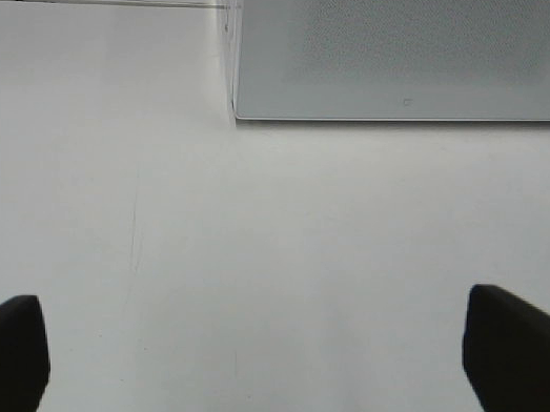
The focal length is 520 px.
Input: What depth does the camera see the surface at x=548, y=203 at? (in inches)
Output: 20.9 inches.
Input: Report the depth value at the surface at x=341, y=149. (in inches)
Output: 21.6 inches.
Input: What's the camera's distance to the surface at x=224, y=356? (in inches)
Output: 15.8 inches.
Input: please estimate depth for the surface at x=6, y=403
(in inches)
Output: 4.0 inches.
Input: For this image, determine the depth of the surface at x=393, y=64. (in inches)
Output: 19.8 inches.
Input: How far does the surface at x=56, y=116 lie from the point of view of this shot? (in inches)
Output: 21.3 inches.
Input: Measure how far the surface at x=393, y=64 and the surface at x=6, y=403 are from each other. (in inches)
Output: 18.4 inches.
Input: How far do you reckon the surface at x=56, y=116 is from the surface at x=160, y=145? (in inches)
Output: 4.7 inches.
